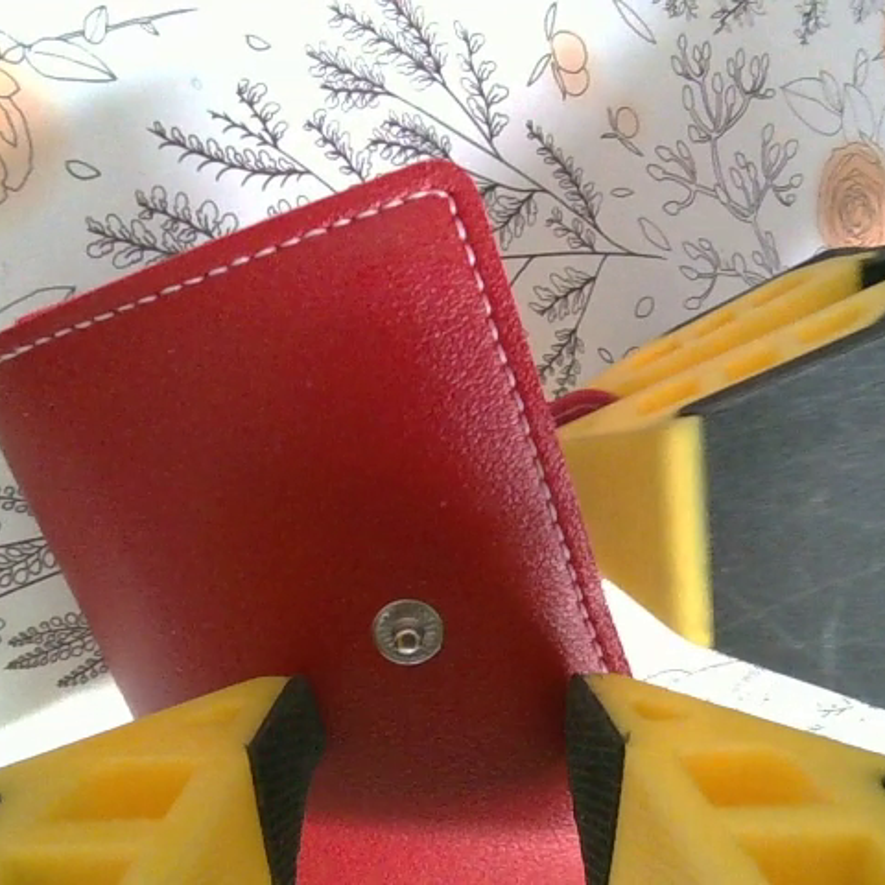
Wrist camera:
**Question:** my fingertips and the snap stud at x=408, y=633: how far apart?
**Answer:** 0.4 in

